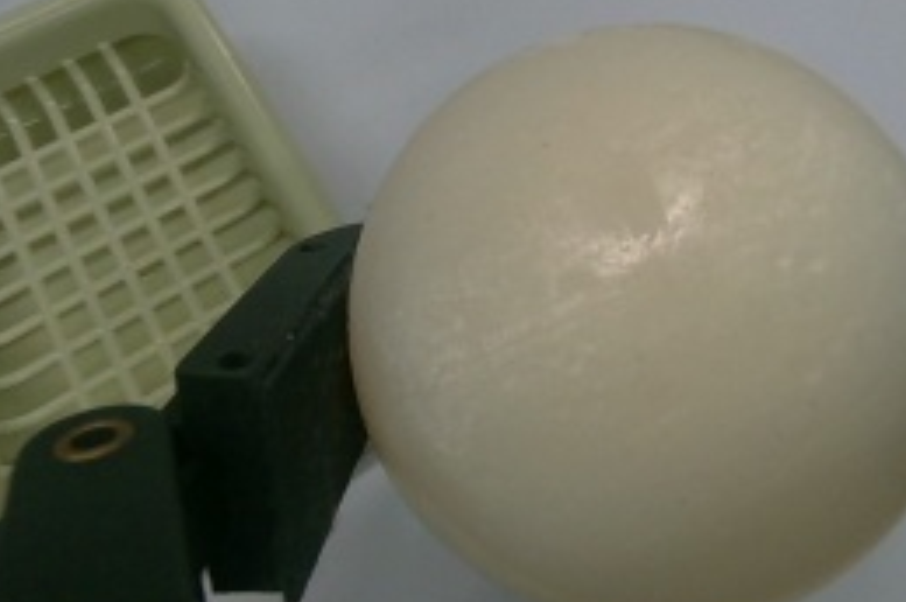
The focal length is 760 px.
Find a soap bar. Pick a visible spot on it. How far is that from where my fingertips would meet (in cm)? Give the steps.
Where the fingertips would meet: pixel (621, 278), depth ≈ 11.4 cm
Soap bar: pixel (655, 299), depth ≈ 6.4 cm
Forward = object depth − fingertip depth = 6.4 − 11.4 = -5.0 cm
Right of the fingertips ≈ -0.1 cm
Down from the fingertips ≈ -0.1 cm
Total distance = √(forward² + right² + down²) = √((-5.0)² + (-0.1)² + (-0.1)²) = 5.0 cm
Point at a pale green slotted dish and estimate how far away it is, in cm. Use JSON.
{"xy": [64, 180], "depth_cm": 17.2}
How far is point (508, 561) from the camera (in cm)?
6.4
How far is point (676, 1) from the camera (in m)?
0.217
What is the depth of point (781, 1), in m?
0.217
